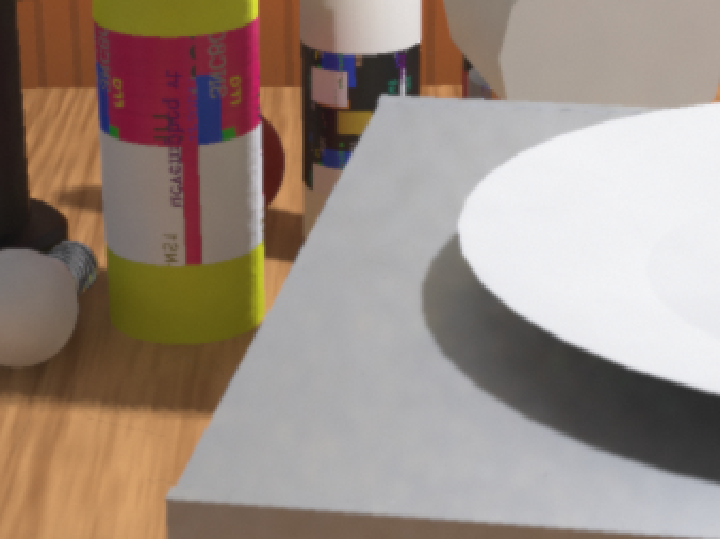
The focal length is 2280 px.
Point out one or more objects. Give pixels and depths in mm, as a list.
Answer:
- bulb (24, 301): 1023 mm
- bottle (354, 3): 1109 mm

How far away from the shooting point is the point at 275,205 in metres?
1.253

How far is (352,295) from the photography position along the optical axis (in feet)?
2.032

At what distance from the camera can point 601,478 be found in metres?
0.517

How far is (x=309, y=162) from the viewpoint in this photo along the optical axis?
1.154 m

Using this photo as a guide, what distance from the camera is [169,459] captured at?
965 millimetres

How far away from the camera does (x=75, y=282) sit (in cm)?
107.3

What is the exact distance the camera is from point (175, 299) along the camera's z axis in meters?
1.068
